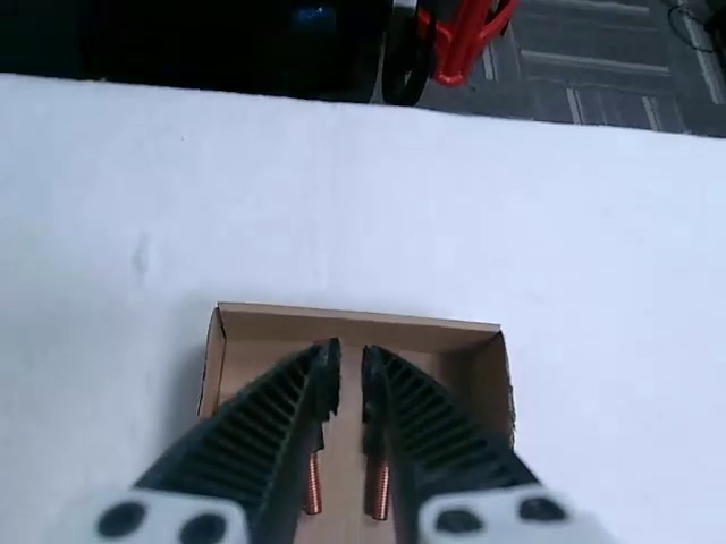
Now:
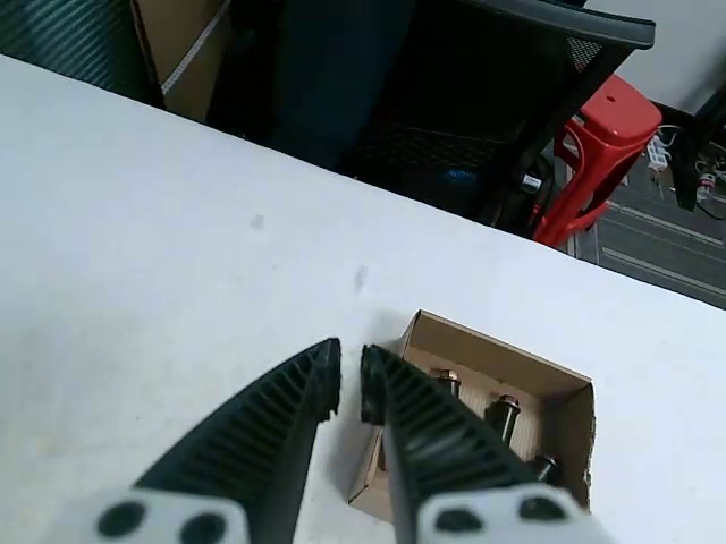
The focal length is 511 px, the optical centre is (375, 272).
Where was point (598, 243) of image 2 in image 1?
[516, 47]
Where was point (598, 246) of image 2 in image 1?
[516, 51]
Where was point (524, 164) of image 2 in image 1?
out of view
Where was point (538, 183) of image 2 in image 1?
[413, 2]
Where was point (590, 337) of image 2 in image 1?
[499, 236]
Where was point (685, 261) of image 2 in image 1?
[615, 42]
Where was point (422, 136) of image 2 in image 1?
out of view
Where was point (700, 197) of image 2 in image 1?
out of view
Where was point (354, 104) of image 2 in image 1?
out of view
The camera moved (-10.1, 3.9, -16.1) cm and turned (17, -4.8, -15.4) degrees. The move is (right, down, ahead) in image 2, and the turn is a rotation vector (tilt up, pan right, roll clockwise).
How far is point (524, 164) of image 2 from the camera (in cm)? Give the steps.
In image 1: out of view, so can't triangulate
Depth ≈ 72.7 cm
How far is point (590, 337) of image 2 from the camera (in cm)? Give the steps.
In image 1: (499, 236)
Lens distortion: small
Corrected for the turn = (499, 236) rotated by (-17, 4.8, 15.4) degrees = (535, 432)
Shift in y = 432 − 337 = 95 px
Pixels from centre = 432 − 272 = 160 px
Depth = (focal length × move down − pixels from centre × move ahead) ÷ shift = (511 × 3.9 − 160 × (-16.1)) ÷ 95 = (1992.9 − (-2576)) ÷ 95 = 4568.9 ÷ 95 = 48.1 cm
